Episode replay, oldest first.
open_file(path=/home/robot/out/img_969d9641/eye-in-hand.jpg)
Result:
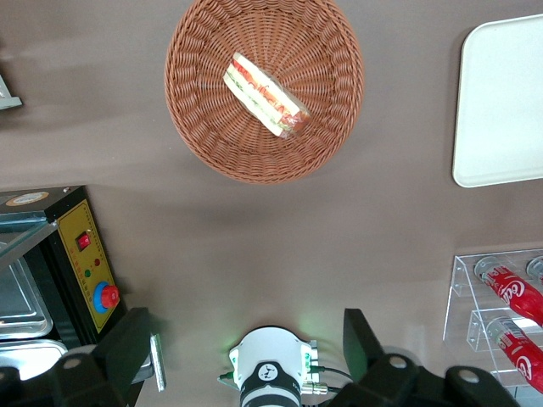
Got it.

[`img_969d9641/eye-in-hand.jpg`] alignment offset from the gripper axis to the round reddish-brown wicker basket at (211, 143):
Left: 3.4 in / up: 3.7 in
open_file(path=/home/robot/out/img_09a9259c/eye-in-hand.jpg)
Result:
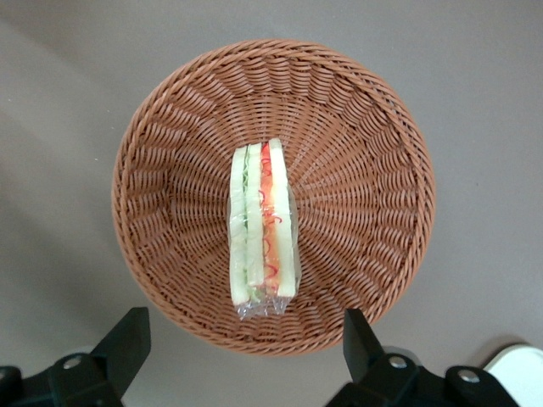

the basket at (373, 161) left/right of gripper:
Right
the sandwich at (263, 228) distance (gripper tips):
3.9 in
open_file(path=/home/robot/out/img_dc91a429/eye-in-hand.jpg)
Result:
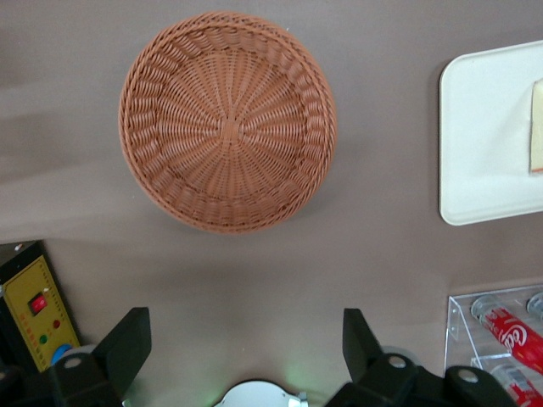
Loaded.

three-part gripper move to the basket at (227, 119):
Left: 2.1 in / up: 4.9 in / forward: 13.3 in
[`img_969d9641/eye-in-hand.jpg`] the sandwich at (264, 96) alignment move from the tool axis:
Right: 0.0 in / up: 6.1 in
